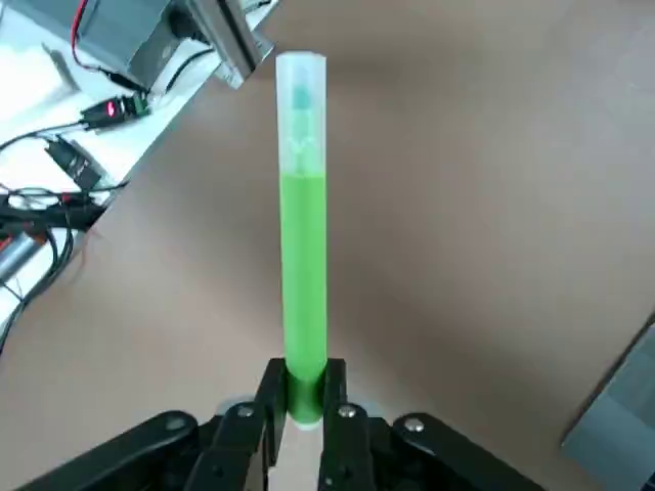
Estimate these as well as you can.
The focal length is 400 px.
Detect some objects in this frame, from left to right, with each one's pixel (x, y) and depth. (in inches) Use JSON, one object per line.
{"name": "black electronic adapter", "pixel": [116, 110], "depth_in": 20.3}
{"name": "gray metal box", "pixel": [134, 39], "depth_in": 18.7}

